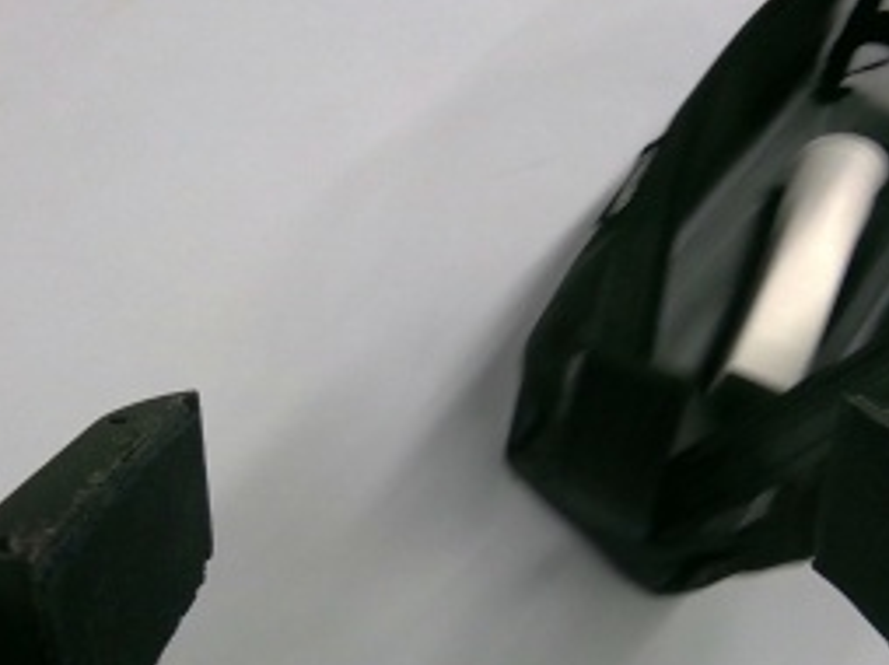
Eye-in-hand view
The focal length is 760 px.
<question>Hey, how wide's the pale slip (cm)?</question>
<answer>2.1 centimeters</answer>
